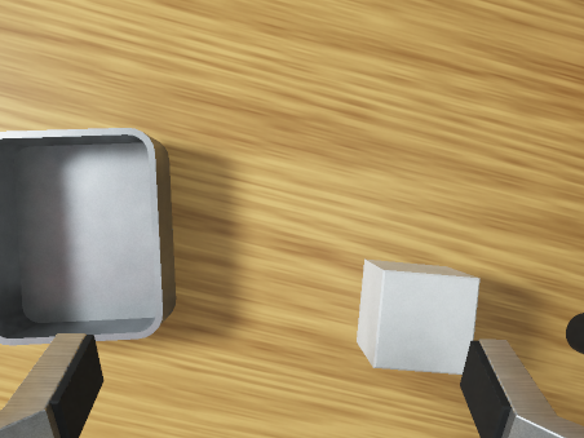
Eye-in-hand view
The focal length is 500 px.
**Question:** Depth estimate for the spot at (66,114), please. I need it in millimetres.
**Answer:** About 268 millimetres.

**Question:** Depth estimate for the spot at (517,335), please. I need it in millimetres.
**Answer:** About 283 millimetres.

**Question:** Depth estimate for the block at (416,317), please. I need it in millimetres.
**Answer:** About 233 millimetres.

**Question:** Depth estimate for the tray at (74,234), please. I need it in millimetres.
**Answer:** About 267 millimetres.

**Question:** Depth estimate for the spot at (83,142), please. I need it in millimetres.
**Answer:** About 258 millimetres.

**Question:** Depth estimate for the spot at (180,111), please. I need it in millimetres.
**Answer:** About 271 millimetres.

